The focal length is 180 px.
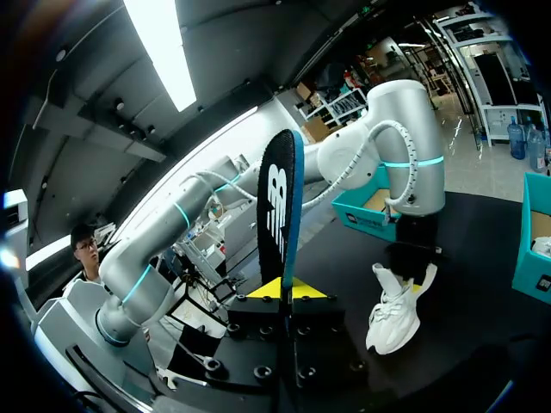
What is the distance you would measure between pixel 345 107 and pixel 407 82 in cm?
381.1

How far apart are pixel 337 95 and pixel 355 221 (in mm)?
3521

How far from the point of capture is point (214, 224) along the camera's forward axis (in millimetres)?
4221

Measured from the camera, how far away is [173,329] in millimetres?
804

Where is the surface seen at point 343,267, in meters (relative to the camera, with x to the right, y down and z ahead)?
(0.210, 0.209, 0.639)

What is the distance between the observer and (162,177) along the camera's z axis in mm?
3914

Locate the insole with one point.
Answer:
(279,216)

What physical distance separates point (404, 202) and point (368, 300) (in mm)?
373

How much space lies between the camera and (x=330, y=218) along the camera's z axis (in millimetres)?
987

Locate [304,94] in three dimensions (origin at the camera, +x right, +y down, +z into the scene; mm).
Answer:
(460, -3222, 4188)

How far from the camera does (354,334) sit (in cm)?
38.9

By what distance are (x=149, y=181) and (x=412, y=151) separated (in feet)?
17.744

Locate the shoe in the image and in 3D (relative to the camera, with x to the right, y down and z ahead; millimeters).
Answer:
(396, 311), at (211, 192, 266)

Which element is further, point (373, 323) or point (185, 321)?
point (185, 321)

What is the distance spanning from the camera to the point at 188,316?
2.680 meters

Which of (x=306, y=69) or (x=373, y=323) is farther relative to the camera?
(x=306, y=69)

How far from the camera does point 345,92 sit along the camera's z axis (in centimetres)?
285.2

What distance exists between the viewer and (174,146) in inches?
154.78

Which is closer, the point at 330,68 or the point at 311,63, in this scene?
the point at 330,68
